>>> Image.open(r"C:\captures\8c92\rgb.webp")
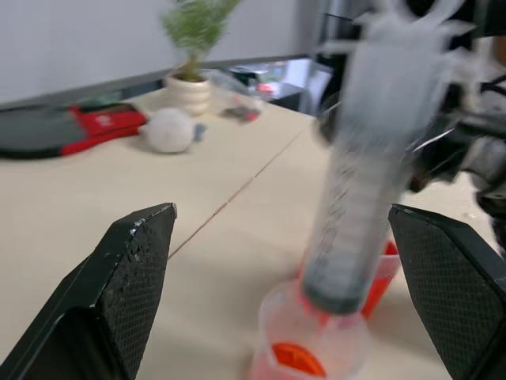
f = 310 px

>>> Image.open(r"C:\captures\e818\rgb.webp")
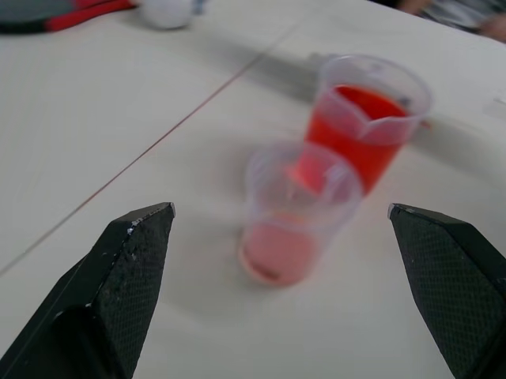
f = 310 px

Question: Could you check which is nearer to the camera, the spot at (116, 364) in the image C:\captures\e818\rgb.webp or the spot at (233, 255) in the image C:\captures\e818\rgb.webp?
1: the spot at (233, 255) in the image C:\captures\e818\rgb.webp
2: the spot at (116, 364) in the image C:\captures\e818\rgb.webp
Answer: 2

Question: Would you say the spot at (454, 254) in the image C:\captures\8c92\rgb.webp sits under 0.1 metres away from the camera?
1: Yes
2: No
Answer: 1

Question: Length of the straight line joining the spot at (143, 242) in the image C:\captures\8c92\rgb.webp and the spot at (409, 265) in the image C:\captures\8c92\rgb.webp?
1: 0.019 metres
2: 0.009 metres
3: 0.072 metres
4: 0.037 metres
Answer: 3

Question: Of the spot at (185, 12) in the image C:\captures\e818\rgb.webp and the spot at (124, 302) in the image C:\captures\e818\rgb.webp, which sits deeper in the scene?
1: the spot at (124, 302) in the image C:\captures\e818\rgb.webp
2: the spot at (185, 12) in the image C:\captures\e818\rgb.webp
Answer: 2

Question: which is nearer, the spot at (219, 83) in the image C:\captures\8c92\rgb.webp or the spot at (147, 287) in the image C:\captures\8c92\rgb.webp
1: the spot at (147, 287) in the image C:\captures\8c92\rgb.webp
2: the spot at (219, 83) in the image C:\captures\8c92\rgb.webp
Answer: 1

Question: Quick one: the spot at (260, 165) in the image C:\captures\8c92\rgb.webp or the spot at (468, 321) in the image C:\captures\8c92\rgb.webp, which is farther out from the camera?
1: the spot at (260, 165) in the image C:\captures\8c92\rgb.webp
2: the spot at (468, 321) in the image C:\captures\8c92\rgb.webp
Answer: 1

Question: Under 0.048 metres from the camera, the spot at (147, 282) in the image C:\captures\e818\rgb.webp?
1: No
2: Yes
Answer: 1

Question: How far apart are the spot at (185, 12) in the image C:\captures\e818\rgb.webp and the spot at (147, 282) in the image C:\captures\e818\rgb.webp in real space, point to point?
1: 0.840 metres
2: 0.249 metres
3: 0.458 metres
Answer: 3

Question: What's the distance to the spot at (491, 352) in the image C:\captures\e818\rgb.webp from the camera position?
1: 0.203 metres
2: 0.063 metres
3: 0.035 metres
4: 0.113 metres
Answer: 2

